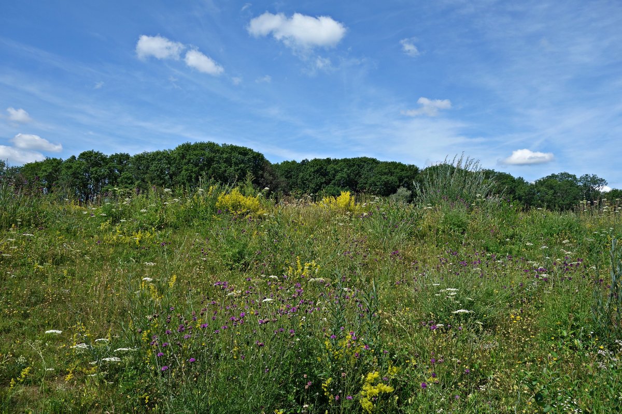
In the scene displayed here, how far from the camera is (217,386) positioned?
2203 mm

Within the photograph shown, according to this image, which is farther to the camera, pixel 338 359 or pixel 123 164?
pixel 123 164

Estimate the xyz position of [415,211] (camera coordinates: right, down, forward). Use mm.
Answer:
(2350, 99, 7996)

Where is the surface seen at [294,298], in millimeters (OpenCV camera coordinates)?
(-159, 865, 3361)

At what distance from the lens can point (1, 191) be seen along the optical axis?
24.2 ft

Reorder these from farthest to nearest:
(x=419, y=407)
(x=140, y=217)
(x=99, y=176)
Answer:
(x=99, y=176) > (x=140, y=217) > (x=419, y=407)

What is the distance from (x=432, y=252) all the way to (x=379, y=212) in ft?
5.26

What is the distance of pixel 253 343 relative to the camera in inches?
98.4

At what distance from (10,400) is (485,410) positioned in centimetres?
354

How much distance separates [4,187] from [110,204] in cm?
208

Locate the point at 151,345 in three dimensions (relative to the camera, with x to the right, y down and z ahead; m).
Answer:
(-1.33, 1.15, 2.95)

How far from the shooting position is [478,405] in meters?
2.57

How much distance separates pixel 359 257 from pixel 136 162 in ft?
90.0

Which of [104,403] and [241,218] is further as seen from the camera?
[241,218]

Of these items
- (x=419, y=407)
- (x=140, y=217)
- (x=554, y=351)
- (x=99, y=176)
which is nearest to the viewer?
(x=419, y=407)

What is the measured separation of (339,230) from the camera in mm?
7309

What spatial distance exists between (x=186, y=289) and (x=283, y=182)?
3325 centimetres

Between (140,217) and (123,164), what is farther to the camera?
(123,164)

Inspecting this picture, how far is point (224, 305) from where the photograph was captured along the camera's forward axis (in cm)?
380

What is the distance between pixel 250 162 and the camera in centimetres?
2969

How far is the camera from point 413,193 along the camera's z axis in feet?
116

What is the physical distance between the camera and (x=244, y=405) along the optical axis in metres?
2.11

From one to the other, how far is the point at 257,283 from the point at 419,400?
2.45 metres
